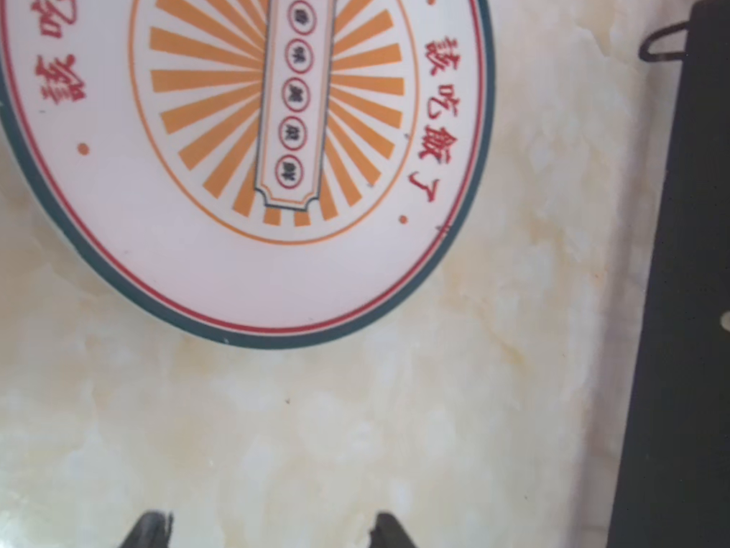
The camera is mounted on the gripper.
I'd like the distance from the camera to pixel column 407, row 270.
Around 19.2 centimeters.
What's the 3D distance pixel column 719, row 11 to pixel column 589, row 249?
Around 11.9 centimeters.
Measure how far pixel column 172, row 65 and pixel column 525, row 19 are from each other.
Around 17.5 centimeters.
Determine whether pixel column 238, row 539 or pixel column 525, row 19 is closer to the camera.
Pixel column 238, row 539.
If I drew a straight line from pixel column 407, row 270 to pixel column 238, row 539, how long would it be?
Around 11.3 centimeters.
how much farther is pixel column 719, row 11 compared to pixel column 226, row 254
Around 11.6 centimeters.
